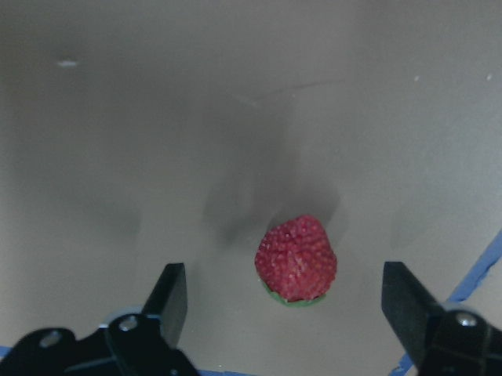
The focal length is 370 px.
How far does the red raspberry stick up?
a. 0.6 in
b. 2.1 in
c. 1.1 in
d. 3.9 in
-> c. 1.1 in
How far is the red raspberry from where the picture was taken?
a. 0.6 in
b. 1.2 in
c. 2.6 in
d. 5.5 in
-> d. 5.5 in
